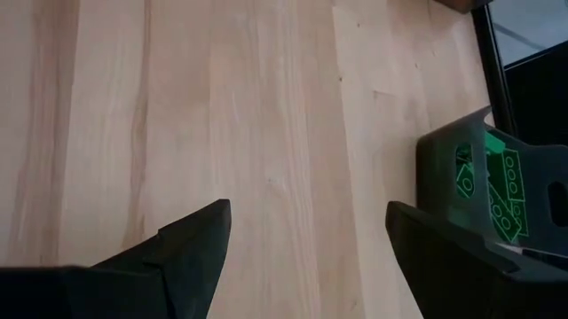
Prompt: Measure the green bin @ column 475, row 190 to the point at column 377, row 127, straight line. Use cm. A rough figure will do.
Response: 12

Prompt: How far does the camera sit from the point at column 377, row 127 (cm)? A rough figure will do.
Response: 33

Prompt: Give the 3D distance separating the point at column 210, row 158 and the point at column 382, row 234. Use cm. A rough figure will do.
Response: 19

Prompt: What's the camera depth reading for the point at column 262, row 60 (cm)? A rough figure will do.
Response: 27

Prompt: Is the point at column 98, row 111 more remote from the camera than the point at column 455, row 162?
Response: Nope.

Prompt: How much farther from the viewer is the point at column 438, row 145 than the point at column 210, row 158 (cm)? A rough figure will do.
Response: 9

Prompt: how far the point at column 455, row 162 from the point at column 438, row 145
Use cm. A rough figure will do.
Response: 3

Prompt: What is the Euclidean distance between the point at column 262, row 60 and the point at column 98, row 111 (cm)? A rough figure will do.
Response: 14

